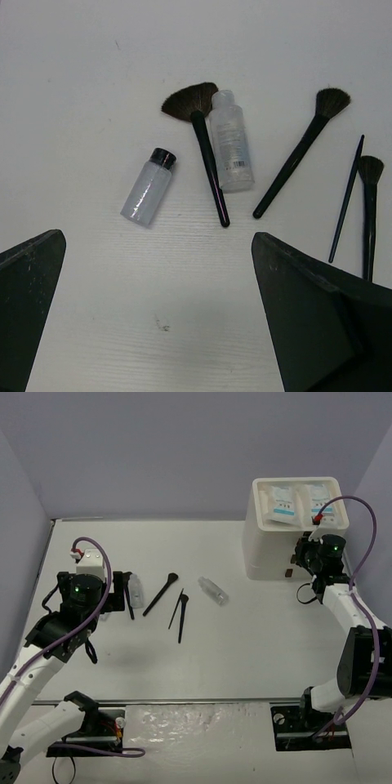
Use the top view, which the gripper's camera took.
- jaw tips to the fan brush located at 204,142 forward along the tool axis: 9 inches
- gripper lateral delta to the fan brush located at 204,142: right 2 inches
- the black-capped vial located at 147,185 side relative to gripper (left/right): left
